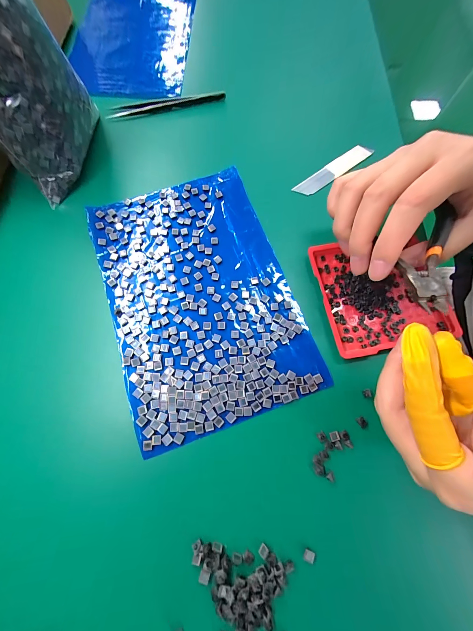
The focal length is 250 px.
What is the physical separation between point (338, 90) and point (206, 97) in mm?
296

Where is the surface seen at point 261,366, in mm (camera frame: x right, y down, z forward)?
(19, 40, 193)

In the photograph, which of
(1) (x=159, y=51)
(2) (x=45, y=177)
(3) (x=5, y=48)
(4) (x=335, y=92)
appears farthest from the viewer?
(4) (x=335, y=92)

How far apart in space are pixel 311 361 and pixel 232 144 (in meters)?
0.36

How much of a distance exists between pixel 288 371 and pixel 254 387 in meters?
0.03

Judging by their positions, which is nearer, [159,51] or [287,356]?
[287,356]

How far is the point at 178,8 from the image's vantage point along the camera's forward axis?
0.34m

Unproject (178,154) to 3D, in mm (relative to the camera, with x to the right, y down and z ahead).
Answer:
(-83, -230, 355)

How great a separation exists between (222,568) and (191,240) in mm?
239

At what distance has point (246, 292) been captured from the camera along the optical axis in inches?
8.38

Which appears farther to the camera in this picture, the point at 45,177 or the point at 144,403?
the point at 45,177

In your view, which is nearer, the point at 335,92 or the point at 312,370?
the point at 312,370

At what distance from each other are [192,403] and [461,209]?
0.727 feet

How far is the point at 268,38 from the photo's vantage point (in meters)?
0.34

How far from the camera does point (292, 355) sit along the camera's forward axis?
0.645 ft

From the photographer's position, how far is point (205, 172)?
40.9 cm

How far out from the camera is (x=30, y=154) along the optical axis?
21.0 cm

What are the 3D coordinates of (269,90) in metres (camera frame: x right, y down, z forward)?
(0.061, -0.415, 0.459)

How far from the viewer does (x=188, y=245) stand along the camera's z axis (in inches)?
9.02

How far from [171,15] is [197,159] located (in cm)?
18.2

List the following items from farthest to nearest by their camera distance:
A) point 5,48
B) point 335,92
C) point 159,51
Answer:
point 335,92 > point 159,51 > point 5,48

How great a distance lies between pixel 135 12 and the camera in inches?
13.26

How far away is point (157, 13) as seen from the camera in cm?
33.9
